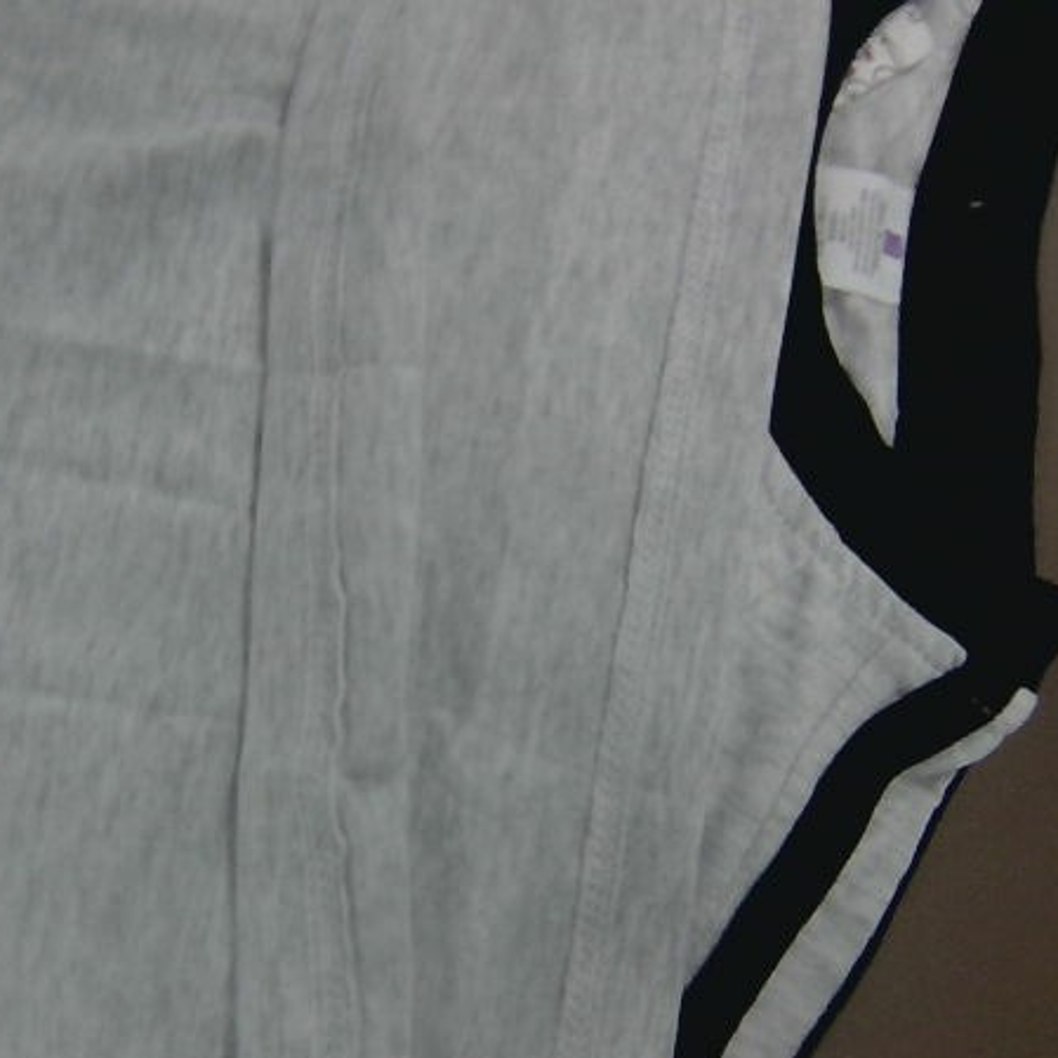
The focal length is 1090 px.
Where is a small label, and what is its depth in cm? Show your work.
Position in the image: (863, 210)
Edges: (850, 290), (866, 174)
Size in the image = √((866 - 850)² + (290 - 174)²) = 117 px
True size ≈ 2.5 cm
Distance = focal length × true size / size in the image = 1090 × 2.5 / 117 = 23.3 cm
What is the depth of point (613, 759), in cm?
20.1
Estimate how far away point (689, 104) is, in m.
0.220
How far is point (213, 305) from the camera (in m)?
0.205
